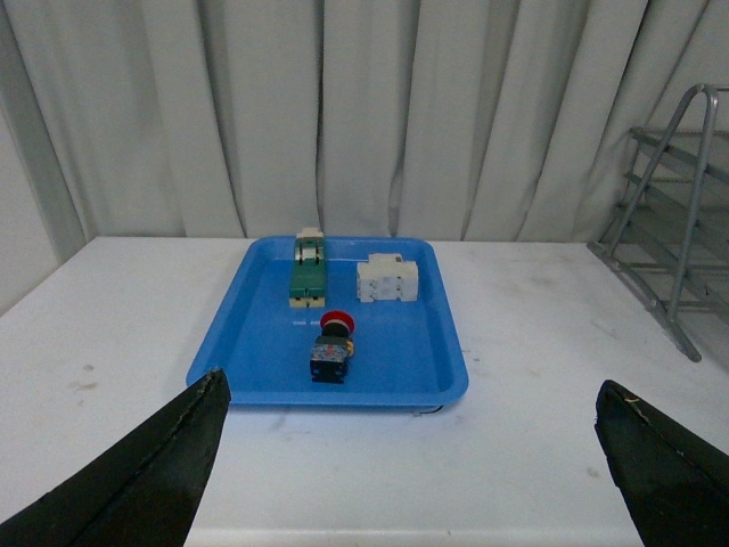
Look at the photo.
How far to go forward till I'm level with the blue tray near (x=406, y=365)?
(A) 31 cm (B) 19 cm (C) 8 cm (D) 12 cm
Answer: (A)
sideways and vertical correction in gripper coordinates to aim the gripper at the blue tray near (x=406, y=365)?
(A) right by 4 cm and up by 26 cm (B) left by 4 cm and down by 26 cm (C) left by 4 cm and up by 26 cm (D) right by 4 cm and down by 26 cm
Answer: (D)
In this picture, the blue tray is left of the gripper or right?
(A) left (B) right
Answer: (B)
